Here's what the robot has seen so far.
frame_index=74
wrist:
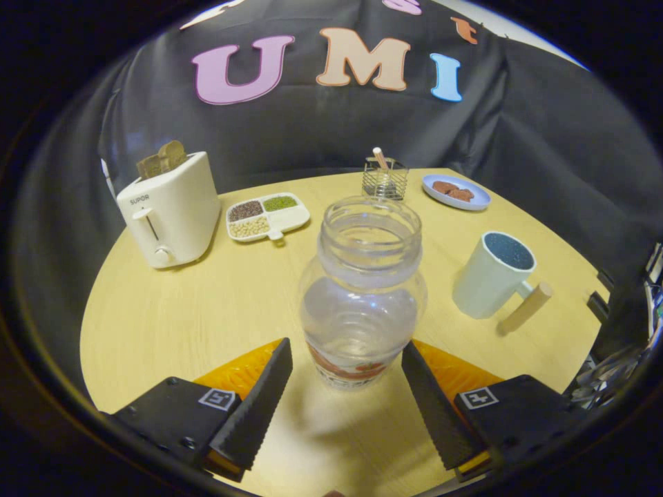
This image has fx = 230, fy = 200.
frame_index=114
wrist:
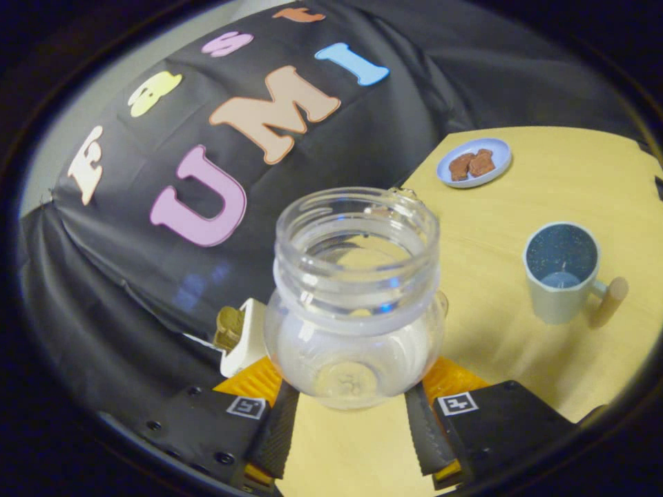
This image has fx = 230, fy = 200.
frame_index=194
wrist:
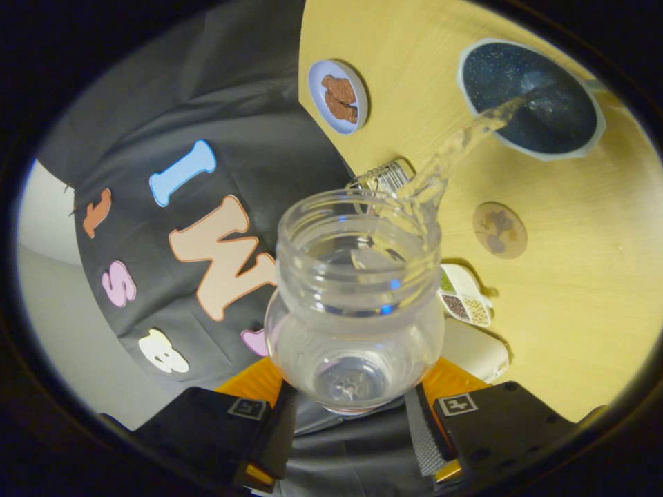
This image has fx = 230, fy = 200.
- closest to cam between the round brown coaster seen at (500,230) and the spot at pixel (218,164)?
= round brown coaster seen at (500,230)
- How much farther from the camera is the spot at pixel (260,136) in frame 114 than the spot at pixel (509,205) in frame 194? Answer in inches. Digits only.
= 15.2
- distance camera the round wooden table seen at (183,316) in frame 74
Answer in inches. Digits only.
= 9.3
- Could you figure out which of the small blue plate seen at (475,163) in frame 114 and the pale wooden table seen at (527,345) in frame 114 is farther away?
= small blue plate
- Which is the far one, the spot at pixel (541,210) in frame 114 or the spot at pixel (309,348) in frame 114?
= spot at pixel (541,210) in frame 114
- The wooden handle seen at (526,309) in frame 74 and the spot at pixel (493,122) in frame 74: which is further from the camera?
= spot at pixel (493,122) in frame 74
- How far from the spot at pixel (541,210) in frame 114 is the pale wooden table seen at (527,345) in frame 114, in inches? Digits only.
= 9.4
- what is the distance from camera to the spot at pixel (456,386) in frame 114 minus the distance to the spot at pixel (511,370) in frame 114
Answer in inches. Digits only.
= -3.0
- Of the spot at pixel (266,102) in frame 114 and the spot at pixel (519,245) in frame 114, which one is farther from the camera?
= spot at pixel (266,102) in frame 114
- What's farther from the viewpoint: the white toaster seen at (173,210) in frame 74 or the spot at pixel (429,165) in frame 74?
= spot at pixel (429,165) in frame 74
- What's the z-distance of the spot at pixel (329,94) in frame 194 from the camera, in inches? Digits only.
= 13.3
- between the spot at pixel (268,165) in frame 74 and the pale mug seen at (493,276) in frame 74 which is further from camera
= spot at pixel (268,165) in frame 74
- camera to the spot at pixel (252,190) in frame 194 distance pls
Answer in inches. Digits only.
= 25.7
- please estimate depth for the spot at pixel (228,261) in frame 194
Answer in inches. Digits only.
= 25.5
